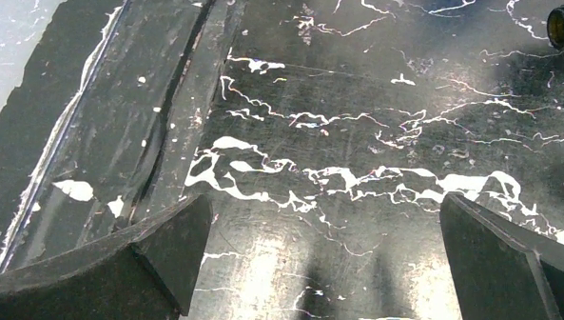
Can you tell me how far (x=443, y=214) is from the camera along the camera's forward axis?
0.140 m

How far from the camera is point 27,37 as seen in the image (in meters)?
0.353

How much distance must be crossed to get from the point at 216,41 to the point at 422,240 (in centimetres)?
21.8

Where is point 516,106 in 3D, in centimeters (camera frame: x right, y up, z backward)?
(16.0, 3.7, -26.3)

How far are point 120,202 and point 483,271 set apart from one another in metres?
0.252

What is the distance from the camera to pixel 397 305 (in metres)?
0.237

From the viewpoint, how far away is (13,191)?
1.004 feet

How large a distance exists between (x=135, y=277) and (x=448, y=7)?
293 mm

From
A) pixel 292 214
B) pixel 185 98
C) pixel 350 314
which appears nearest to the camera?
pixel 350 314

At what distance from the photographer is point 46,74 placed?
336mm

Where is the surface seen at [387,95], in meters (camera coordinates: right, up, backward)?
(0.074, 0.045, -0.283)

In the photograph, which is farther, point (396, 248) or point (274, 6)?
point (274, 6)

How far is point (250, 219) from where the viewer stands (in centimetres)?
27.1

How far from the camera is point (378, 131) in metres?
0.275

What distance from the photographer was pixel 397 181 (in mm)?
261

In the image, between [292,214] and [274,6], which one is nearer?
[292,214]

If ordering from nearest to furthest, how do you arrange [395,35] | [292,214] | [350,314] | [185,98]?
1. [350,314]
2. [292,214]
3. [395,35]
4. [185,98]

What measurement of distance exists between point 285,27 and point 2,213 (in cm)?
23.7

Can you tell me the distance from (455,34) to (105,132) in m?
0.266

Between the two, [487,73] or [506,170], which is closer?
[506,170]

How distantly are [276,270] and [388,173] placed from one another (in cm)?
9.4

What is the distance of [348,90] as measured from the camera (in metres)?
0.289

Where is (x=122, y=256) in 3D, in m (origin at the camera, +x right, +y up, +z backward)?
(-0.034, -0.021, -0.093)
